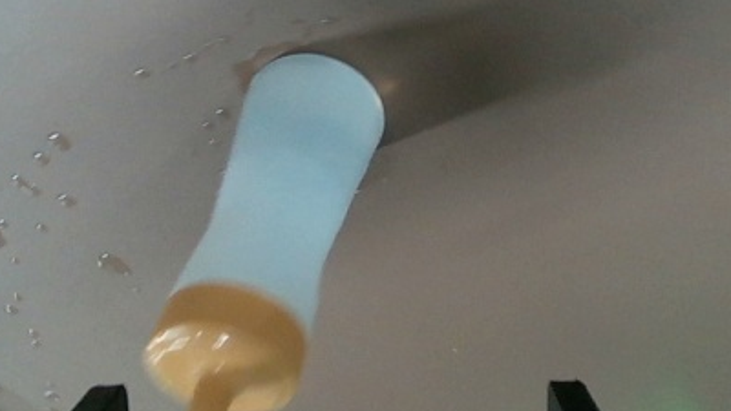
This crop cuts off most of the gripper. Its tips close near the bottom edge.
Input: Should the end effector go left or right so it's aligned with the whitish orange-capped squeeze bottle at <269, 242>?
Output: Left
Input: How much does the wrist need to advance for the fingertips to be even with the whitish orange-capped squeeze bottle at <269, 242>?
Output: 9.8 cm
